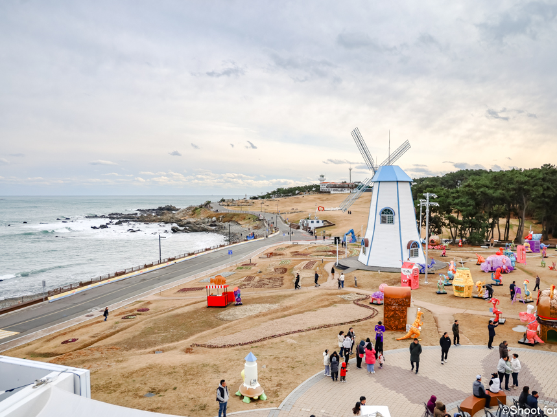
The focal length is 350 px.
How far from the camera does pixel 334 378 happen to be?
14.2 metres

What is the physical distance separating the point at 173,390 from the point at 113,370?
443 centimetres

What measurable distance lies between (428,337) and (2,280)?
5679cm

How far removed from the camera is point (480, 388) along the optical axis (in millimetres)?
11396

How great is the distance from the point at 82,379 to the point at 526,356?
1811 cm

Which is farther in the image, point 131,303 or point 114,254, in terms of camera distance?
point 114,254

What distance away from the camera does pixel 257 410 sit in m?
12.2

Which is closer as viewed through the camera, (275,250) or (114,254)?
(275,250)

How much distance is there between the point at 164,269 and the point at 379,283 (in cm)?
2988

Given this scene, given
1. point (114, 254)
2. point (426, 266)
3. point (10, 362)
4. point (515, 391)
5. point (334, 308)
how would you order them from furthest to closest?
point (114, 254) → point (426, 266) → point (334, 308) → point (515, 391) → point (10, 362)

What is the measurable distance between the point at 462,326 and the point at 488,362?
5.15m

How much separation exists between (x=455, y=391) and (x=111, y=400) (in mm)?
13098

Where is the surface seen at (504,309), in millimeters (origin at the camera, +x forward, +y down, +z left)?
(23638, 7005, -15654)

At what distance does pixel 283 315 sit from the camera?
2402cm

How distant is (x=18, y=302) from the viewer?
37.3m

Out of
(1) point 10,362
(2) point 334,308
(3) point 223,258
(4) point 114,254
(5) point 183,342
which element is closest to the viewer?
(1) point 10,362

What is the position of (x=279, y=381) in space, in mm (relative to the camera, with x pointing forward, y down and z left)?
(14279, 7168, -63)

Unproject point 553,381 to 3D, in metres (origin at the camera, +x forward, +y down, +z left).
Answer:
(13.35, 6.82, -10.81)

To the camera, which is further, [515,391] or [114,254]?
[114,254]

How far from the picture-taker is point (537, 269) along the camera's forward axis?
112 ft

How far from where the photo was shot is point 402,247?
37.0 metres

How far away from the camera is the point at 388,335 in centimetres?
1947

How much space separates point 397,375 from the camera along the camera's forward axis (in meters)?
14.4
